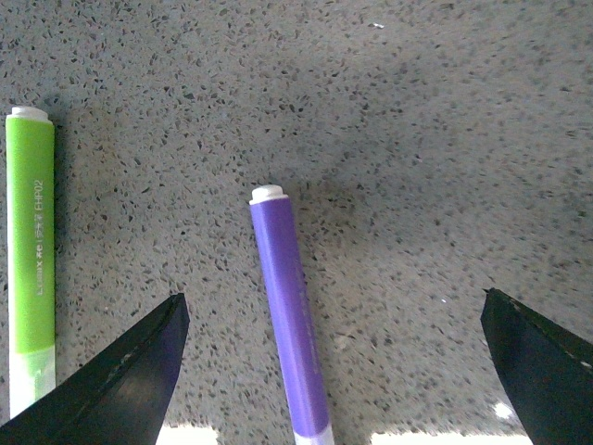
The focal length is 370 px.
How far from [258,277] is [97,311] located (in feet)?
0.224

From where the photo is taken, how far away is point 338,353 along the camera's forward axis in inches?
5.78

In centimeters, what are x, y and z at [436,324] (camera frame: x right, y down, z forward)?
(5.6, 3.8, 14.6)

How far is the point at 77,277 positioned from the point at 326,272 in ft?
0.336

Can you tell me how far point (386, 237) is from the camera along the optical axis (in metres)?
0.146

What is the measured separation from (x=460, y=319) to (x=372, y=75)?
0.335 feet

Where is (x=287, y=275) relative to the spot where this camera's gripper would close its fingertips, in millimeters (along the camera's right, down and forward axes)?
(-12, -3, 38)

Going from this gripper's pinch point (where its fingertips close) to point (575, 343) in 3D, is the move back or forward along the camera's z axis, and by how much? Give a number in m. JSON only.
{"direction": "back", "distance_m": 0.024}

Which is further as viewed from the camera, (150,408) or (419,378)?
(419,378)

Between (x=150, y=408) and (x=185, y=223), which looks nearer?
(x=150, y=408)

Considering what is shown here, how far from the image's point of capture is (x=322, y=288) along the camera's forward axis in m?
0.148

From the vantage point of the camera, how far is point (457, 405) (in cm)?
14.5

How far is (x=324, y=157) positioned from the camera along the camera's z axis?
0.479 feet

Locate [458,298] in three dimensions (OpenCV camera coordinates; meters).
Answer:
(0.064, 0.028, 0.145)

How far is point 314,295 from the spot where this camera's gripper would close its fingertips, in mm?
47

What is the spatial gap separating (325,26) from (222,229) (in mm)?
90

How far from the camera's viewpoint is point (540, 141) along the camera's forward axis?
0.142m

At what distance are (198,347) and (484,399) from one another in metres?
0.115

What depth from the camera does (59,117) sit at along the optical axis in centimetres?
15.1

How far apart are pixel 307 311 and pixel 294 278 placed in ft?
0.045

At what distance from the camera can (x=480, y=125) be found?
0.143 meters

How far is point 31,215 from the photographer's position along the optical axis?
0.142 meters

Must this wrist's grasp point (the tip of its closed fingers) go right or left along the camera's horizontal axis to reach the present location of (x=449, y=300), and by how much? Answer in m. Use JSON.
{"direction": "right", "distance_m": 0.052}

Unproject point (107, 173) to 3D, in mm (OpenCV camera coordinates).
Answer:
(-76, -22, 150)
